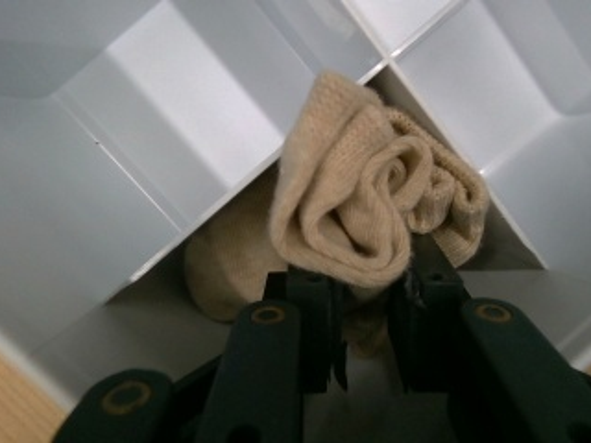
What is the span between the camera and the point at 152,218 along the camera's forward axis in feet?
0.448

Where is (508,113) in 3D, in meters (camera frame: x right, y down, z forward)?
(0.076, -0.038, 0.137)

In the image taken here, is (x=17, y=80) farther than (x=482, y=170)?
No

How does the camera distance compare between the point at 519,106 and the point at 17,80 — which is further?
the point at 519,106

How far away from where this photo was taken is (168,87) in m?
0.131

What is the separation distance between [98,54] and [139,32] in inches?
0.56

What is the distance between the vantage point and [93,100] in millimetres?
130

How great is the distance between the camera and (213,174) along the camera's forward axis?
0.135 m

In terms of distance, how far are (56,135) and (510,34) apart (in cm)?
15.2

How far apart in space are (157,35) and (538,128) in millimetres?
133

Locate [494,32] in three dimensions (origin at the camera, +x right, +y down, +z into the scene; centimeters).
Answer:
(6.8, -6.5, 13.3)

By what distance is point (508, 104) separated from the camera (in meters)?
0.137

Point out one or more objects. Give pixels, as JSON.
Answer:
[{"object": "rolled-up tan sock", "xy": [364, 207]}]

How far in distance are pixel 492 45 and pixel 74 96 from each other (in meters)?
0.139

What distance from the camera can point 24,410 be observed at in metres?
0.146

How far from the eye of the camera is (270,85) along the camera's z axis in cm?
13.2

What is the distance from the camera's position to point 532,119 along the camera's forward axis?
0.451 ft
